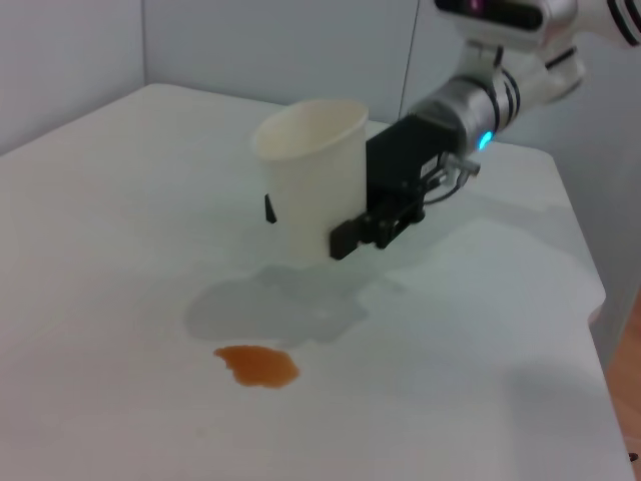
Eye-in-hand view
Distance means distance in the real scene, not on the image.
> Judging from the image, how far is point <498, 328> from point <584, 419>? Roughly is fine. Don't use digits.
nine centimetres
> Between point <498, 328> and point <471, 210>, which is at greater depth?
point <471, 210>
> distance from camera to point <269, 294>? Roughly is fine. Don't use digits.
forty-six centimetres
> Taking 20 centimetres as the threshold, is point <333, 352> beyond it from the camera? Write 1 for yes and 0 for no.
1
